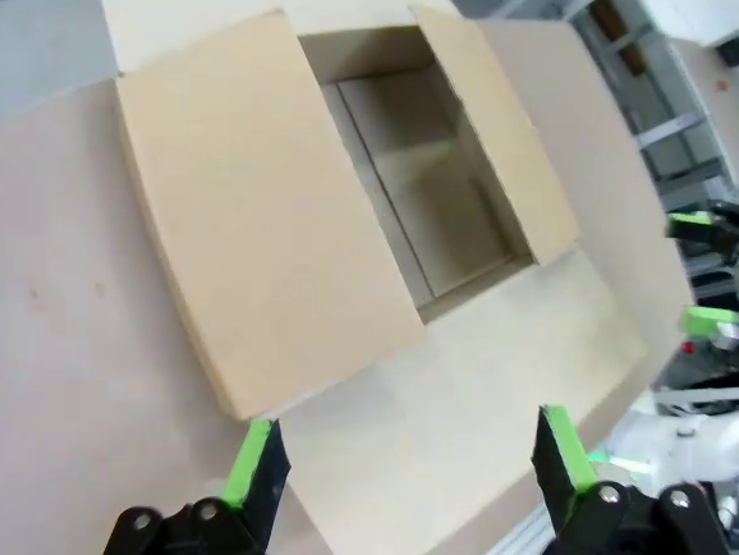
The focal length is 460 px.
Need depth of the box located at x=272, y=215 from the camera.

10.7 inches

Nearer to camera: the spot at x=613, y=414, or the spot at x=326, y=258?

the spot at x=326, y=258

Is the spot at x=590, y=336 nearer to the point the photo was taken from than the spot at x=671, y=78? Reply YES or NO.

YES

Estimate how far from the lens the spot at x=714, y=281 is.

65.6 inches

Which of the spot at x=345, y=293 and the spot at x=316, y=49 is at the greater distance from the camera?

the spot at x=316, y=49

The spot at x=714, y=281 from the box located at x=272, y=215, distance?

83.4 inches

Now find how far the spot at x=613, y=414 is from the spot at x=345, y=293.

18.9 inches

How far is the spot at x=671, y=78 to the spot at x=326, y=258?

115.9 inches

